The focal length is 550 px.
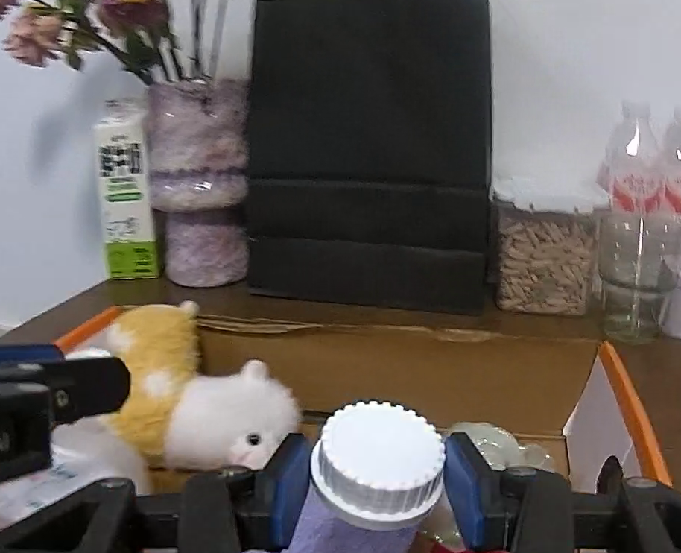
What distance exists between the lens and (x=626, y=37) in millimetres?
519

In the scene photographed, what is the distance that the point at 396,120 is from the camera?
1.713 feet

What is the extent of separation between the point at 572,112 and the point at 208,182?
413 millimetres

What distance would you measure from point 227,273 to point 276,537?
573 mm

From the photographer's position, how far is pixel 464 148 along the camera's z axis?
19.88 inches

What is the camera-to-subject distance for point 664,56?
509mm

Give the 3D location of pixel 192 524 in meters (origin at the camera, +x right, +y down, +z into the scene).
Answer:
(-0.023, 0.036, 0.075)

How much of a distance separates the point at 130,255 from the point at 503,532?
66.9 cm

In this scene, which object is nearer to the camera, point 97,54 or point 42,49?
point 42,49

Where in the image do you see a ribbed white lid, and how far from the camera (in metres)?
(381, 463), 0.132 metres

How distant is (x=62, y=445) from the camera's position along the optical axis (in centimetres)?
25.5

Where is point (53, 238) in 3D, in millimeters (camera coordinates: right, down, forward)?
(-488, -70, 851)

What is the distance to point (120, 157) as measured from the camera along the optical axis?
0.646 m

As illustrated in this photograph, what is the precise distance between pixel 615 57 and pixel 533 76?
9.9 centimetres

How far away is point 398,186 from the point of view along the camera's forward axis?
538mm

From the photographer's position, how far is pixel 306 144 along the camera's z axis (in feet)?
1.834

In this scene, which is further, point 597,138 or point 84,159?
point 84,159
